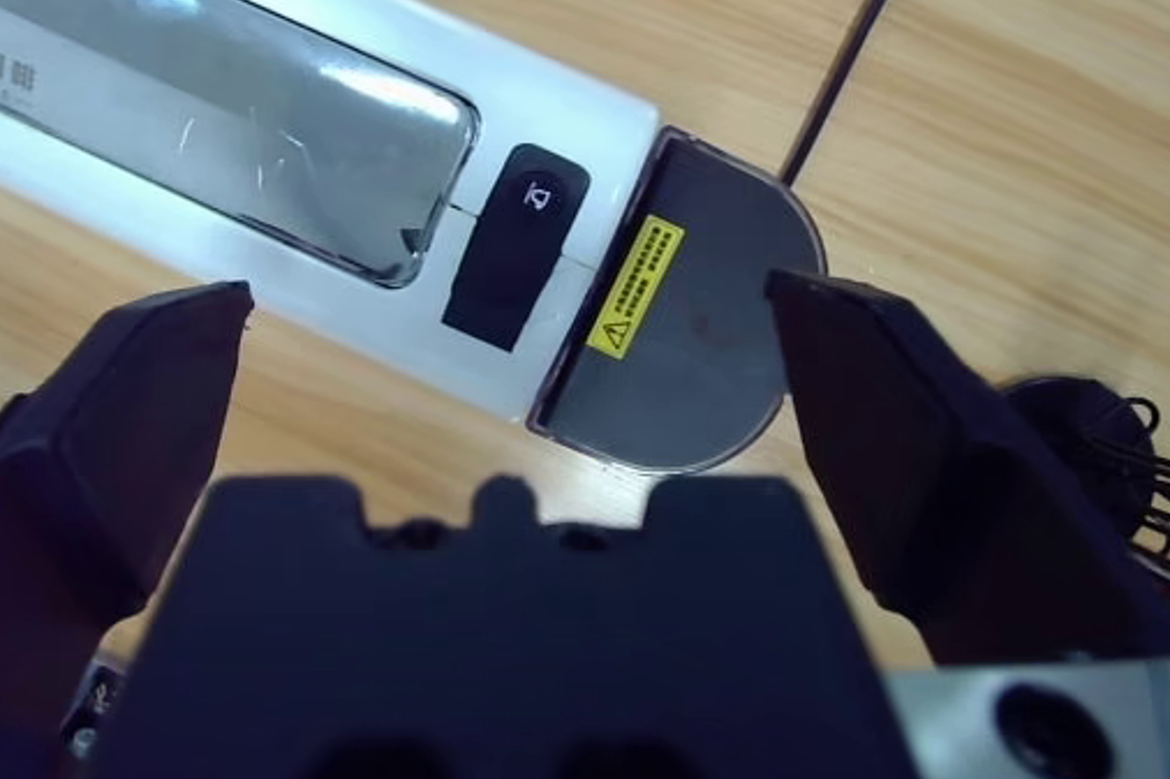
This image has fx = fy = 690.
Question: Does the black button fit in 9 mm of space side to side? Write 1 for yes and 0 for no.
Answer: 0

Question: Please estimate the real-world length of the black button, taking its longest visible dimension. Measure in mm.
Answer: The longest visible dimension of the black button is 48 mm.

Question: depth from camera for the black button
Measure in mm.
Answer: Judging by eye, the black button is 162 mm from the camera.

